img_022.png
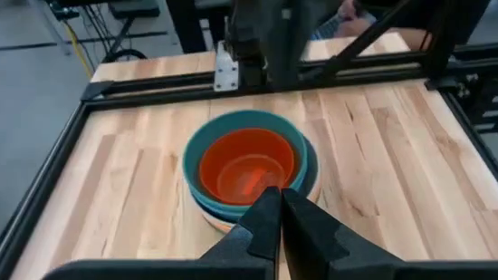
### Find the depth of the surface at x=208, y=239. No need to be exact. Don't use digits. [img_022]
forty-two centimetres

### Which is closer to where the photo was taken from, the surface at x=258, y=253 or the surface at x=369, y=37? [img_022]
the surface at x=258, y=253

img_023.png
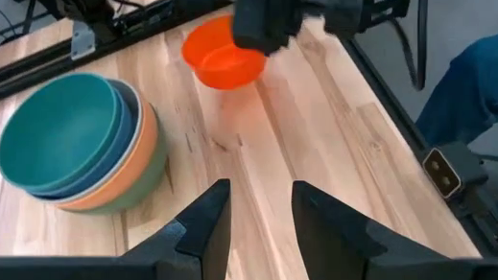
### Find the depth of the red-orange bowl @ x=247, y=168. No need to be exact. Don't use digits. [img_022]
forty centimetres

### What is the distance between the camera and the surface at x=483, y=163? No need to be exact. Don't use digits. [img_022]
forty-five centimetres

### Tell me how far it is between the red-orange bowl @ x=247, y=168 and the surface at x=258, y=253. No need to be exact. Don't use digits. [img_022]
thirty-four centimetres

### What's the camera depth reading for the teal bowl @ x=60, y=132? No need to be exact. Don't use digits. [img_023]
thirty-eight centimetres

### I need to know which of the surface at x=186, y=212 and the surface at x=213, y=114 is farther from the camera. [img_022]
the surface at x=213, y=114

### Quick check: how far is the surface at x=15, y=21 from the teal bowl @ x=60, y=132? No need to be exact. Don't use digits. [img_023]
two hundred ninety-three centimetres

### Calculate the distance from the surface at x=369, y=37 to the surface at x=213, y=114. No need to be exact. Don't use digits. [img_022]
thirty-three centimetres

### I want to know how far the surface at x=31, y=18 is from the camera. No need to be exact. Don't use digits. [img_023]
two hundred forty-nine centimetres

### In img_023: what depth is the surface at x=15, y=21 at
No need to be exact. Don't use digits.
two hundred fifty-one centimetres

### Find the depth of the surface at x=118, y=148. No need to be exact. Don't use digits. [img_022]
fifty-seven centimetres

